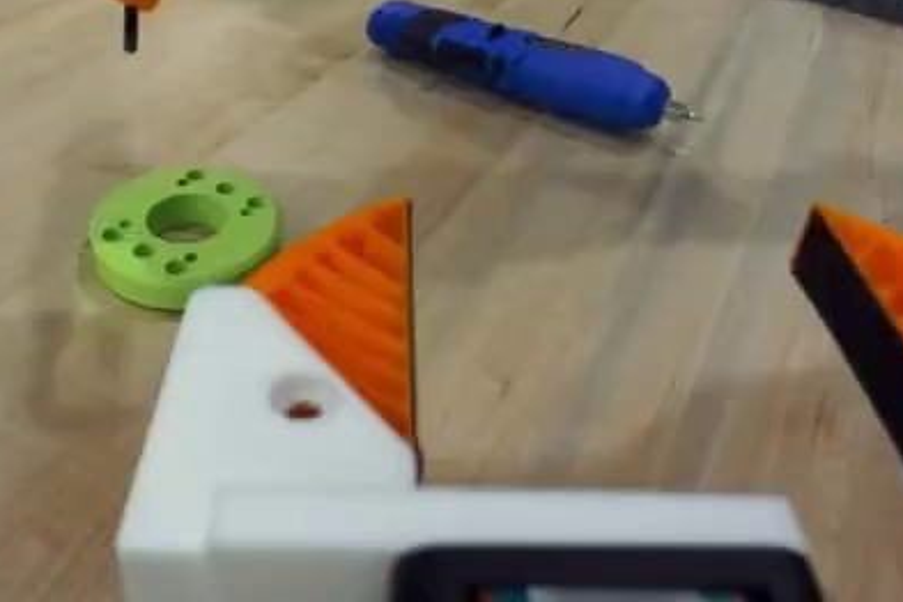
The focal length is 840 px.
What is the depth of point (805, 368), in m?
0.393
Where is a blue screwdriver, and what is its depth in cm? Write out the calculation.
Pixel: (573, 81)
Opposite edges: (371, 21), (697, 118)
Size in the image = sqrt((697 - 371)^2 + (118 - 21)^2) = 340 px
Physical size ≈ 22.8 cm
Distance = focal length * physical size / size in the image = 840 * 22.8 / 340 = 56.3 cm
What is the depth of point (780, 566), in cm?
11.3
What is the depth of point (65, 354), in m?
0.355
